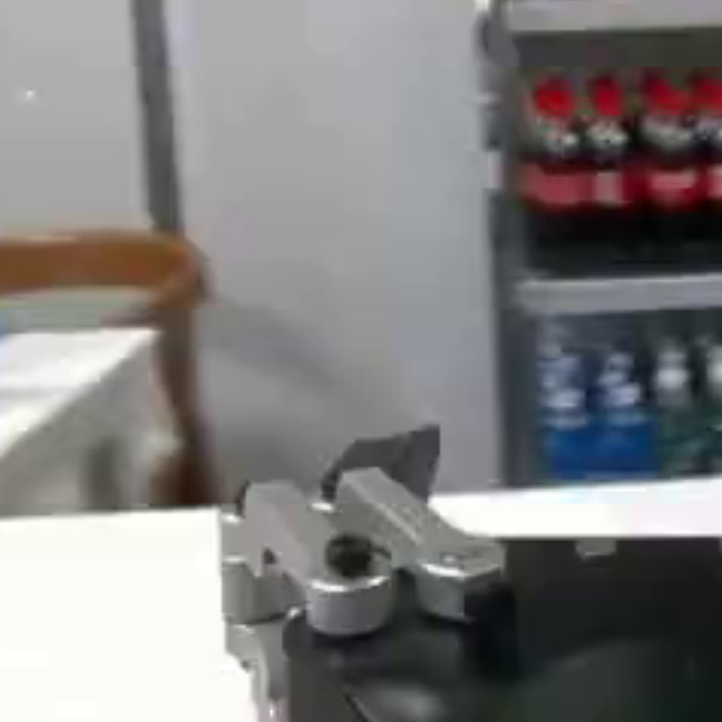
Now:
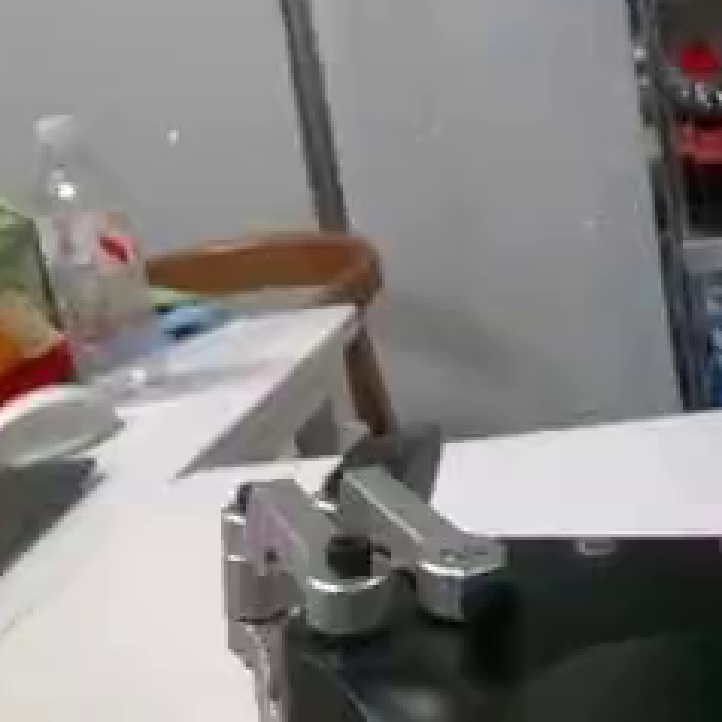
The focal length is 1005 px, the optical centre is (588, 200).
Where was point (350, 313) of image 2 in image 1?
[151, 336]
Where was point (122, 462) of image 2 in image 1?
out of view
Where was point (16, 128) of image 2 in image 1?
out of view
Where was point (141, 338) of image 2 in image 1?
out of view
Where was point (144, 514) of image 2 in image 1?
out of view
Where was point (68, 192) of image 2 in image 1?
out of view
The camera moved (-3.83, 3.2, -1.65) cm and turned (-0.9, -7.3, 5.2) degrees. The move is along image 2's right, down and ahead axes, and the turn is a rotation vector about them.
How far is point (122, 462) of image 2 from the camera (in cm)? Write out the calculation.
Match in image 1: out of view, so can't triangulate
Depth ≈ 65.6 cm
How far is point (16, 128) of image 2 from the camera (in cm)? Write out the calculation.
Match in image 1: out of view, so can't triangulate
Depth ≈ 195.9 cm
